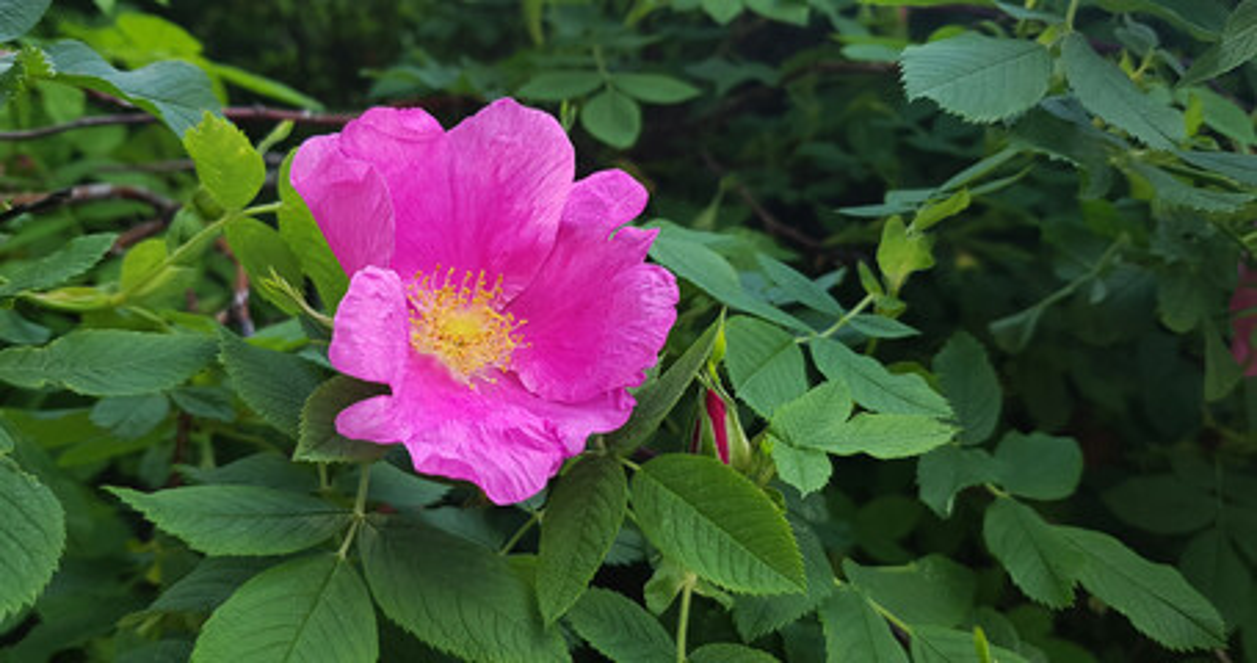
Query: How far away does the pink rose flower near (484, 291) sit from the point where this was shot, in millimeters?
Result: 283 millimeters
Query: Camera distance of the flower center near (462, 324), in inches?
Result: 10.9 inches
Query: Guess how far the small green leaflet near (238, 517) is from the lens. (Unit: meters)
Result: 0.262 meters
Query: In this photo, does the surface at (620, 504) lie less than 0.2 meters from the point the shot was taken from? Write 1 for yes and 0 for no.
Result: 0
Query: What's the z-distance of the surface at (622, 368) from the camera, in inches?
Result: 10.3 inches
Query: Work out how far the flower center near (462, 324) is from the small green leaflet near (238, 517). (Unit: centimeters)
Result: 4.8 centimeters
